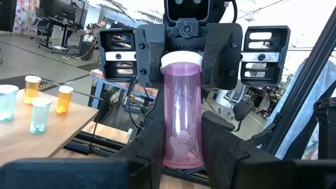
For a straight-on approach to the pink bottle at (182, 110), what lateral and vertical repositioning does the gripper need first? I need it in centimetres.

left by 0.2 and up by 1.4

